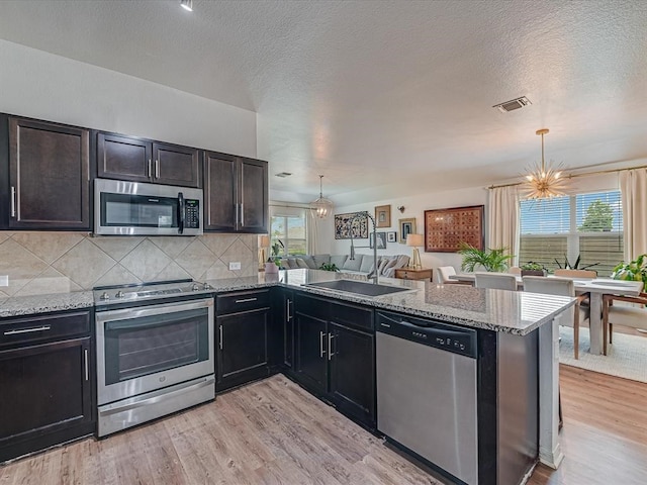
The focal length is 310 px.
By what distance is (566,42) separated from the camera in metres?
2.03

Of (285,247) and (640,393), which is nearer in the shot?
(640,393)

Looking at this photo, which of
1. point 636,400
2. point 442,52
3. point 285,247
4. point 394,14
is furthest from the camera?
point 285,247

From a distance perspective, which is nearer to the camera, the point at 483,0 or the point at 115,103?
the point at 483,0

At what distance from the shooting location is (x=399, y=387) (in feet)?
6.11

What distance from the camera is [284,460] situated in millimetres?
1882

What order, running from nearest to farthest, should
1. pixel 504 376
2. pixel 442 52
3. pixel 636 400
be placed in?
pixel 504 376 < pixel 442 52 < pixel 636 400

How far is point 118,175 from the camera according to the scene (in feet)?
7.70

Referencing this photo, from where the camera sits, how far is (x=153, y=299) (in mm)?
2254

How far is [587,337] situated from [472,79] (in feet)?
12.1

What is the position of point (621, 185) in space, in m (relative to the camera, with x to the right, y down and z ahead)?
(4.35, -0.83, 4.59)

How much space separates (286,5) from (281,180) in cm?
507

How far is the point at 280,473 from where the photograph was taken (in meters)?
1.78

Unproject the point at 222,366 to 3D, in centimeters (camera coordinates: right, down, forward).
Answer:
(-85, 104, 264)

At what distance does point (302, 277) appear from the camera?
330 cm

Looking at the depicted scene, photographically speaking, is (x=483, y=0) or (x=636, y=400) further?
(x=636, y=400)

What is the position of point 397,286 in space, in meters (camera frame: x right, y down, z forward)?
(0.61, 0.36, 2.57)

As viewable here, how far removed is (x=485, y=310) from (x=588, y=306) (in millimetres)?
3014

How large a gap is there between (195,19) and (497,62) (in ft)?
6.72

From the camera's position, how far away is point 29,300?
6.88 ft

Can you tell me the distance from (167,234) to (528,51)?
296 centimetres

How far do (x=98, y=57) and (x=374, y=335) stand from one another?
109 inches

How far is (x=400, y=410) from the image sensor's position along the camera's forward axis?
1861 millimetres
